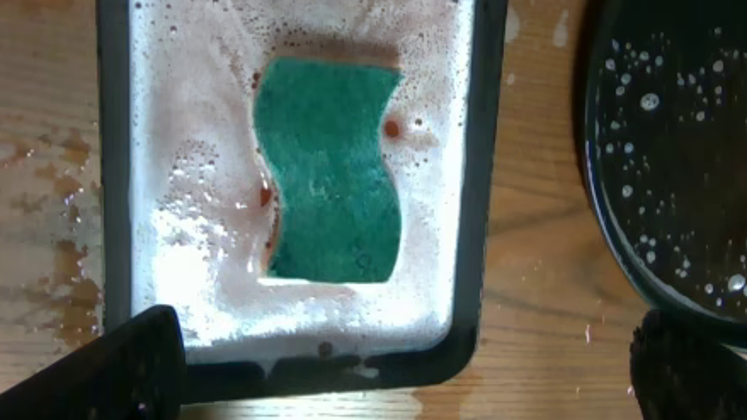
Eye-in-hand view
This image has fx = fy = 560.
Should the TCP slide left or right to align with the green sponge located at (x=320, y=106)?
That's left.
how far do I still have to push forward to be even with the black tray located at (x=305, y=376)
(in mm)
Approximately 142 mm.
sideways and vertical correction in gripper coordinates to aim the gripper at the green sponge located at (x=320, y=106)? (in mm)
You'd move 44 mm left and 31 mm down.
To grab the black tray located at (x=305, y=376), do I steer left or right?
left
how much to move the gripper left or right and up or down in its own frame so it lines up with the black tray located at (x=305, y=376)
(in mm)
It's 57 mm left and 174 mm down in the gripper's frame.
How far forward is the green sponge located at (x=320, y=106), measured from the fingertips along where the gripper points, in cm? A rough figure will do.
Approximately 18 cm.
